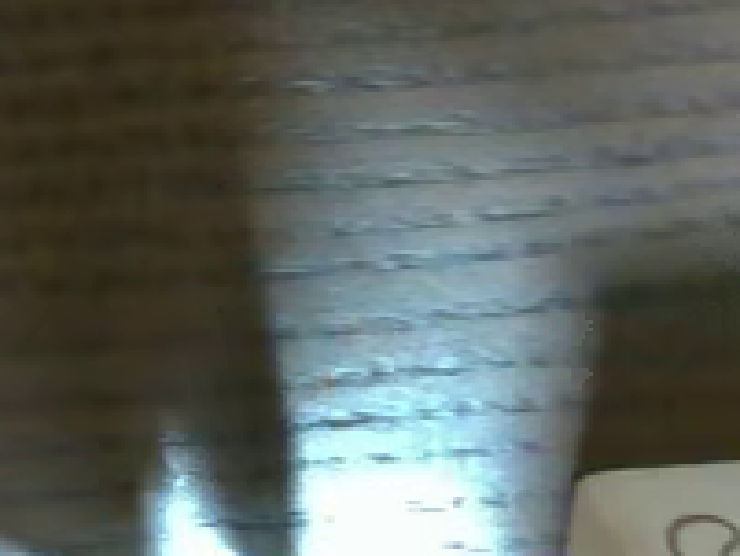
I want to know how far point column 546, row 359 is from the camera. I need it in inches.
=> 4.0
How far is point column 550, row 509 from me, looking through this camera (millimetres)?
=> 107
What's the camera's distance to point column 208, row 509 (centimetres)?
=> 10.0
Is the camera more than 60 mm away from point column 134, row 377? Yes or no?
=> Yes.
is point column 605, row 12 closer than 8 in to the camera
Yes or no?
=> Yes.
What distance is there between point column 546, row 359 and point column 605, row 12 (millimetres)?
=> 28
